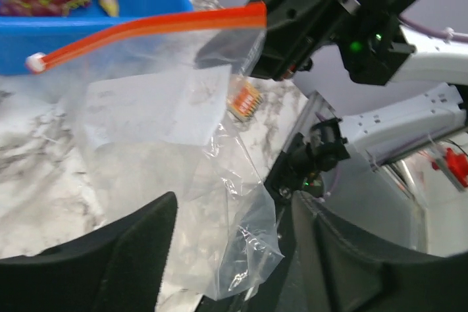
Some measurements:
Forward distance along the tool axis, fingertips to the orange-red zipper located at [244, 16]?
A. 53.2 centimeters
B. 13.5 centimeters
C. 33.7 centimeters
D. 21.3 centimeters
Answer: B
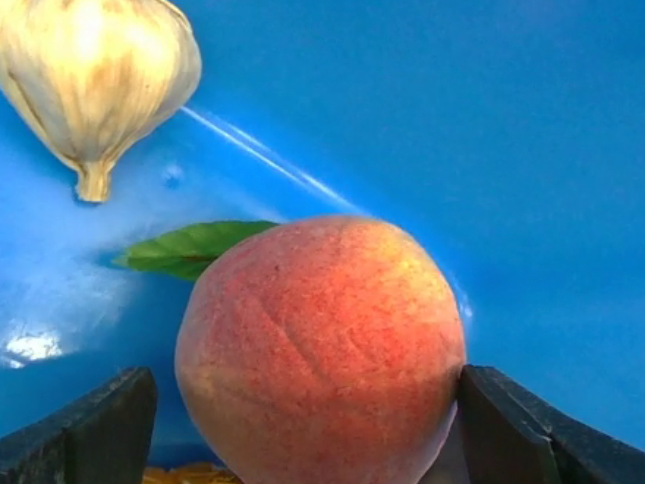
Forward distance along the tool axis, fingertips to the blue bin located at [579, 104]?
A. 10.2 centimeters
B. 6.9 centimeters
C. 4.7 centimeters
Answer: C
